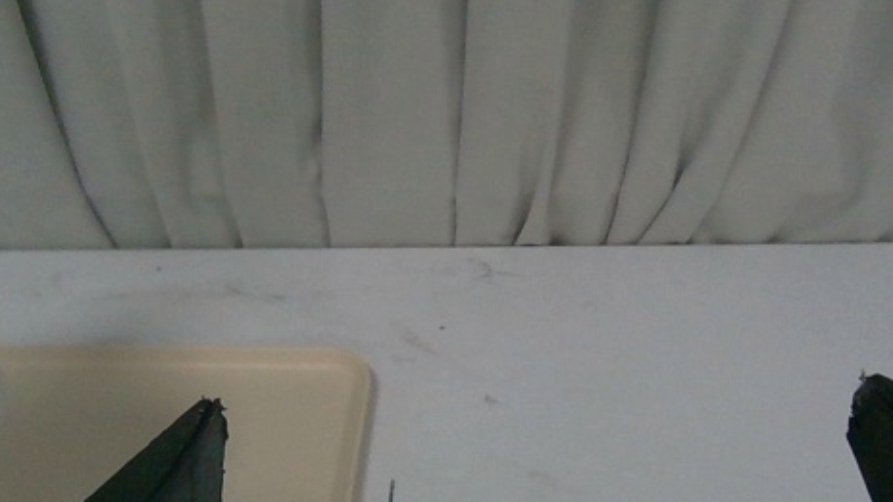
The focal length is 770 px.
How far must the arm move sideways so the gripper is aligned with the plate seen at column 280, row 493? In centimeters, please.
left: 9.7 cm

Advance the TCP 9 cm along its approach direction: would it remain short of the plate seen at column 280, row 493?
yes

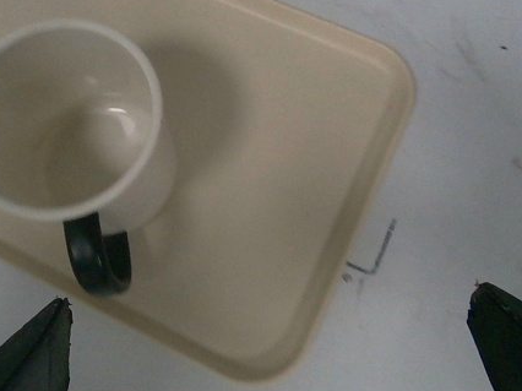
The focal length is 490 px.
How far must the arm move sideways so the gripper is aligned with the mug seen at column 56, row 126? In centimeters, please.
left: 10.3 cm

Advance the TCP 13 cm along its approach direction: would it remain short of the mug seen at column 56, row 126?
yes

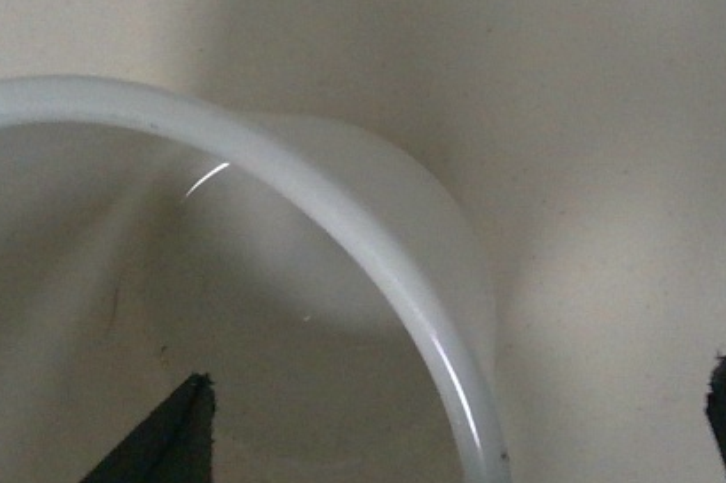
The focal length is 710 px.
How far must the arm move sideways so the gripper is aligned with the mug seen at column 391, row 231? In centimeters, please.
left: 0.6 cm

Advance the TCP 2 cm along its approach direction: would it remain short of the plate seen at column 320, row 302?
yes

